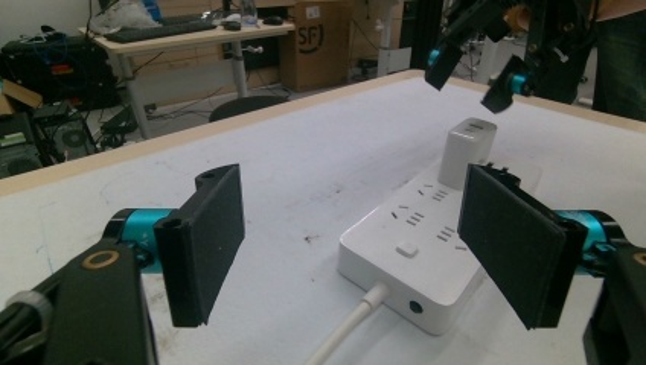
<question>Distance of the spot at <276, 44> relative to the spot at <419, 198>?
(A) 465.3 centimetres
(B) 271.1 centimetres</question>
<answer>(B)</answer>
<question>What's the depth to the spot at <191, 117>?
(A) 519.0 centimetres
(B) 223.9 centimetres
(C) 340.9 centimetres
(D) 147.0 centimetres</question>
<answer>(B)</answer>
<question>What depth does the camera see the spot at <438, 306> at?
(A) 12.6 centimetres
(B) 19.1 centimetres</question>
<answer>(B)</answer>
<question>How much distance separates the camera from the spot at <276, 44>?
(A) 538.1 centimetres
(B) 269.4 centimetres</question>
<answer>(B)</answer>
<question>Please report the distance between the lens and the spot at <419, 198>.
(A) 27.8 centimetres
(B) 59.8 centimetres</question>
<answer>(A)</answer>
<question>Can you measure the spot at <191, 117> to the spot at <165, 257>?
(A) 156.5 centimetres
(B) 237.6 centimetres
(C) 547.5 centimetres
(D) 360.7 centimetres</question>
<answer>(B)</answer>
